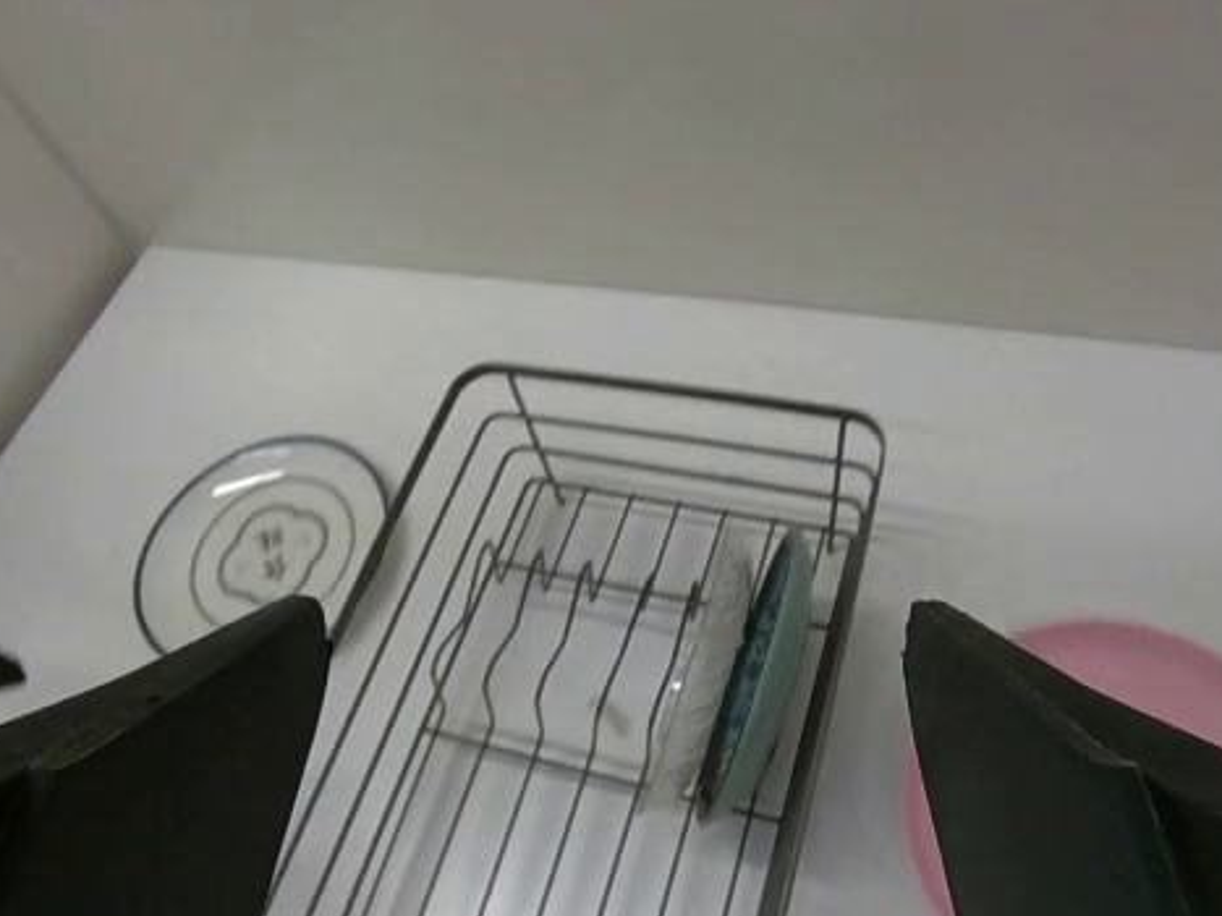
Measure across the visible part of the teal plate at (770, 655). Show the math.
Actual size ≈ 12.4 cm
Opposite edges: (721, 810), (805, 548)
Apparent size = √((805 - 721)² + (810 - 548)²) = 275 px
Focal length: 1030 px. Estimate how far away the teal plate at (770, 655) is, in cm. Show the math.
Distance from the camera = focal length · actual size / apparent size = 1030 · 12.4 / 275 = 46.4 cm
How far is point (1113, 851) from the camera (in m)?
0.082
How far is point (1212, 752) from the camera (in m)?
0.091
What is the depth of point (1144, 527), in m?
0.577
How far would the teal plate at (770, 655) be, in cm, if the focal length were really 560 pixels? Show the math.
Distance from the camera = focal length · actual size / apparent size = 560 · 12.4 / 275 = 25.3 cm
